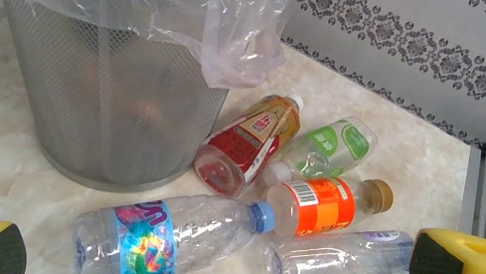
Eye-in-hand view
If we only count the gripper's forward direction, how far is the rainbow label near [166, 233] from the fingertips? Answer in a sentence.

Only counting the approach direction, the rainbow label near [166, 233] is forward of the fingertip plane by 18.4 centimeters.

For the next grasp on the red-labelled bottle near [245, 143], shift left or shift right? Answer in a sentence.

In this image, the red-labelled bottle near [245, 143] sits on the gripper's right.

Estimate the left/right move needed to align the gripper with the brown cap near [382, 196]. Answer in a sentence.

The side-to-side move that centers the gripper on the brown cap near [382, 196] is 19.3 centimeters to the right.

Does reaching the green-labelled bottle near [335, 148] mean moving the hand left or right? Answer in a sentence.

With respect to the fingers, the green-labelled bottle near [335, 148] is located on the right.

